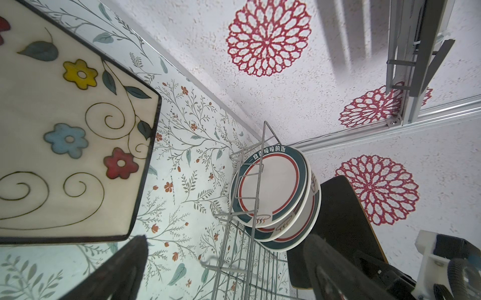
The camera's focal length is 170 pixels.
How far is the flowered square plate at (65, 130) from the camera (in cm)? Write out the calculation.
Actual span ~ 22.2 cm
Edge pixels: (80, 40), (80, 241)
Span in pixels = 241 - 40 = 201 px
Distance from the camera = focal length * actual span / span in pixels = 170 * 22.2 / 201 = 18.8 cm
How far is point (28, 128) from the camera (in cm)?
16.4
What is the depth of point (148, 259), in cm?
23.2
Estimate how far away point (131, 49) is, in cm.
28.5
